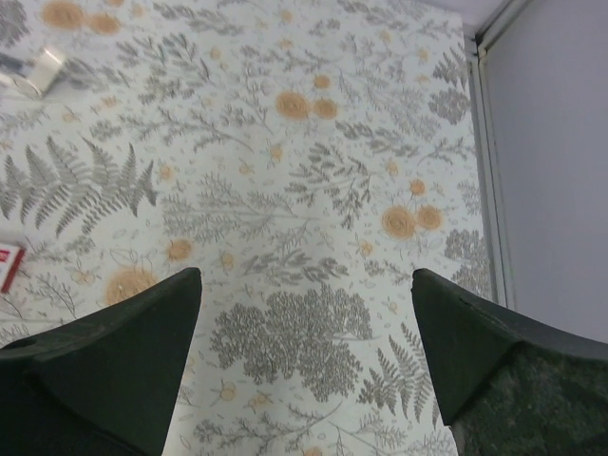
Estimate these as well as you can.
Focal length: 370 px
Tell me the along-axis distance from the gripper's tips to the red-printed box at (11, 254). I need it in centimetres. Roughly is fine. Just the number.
10
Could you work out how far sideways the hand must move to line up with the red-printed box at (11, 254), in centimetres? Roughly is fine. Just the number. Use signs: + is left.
25
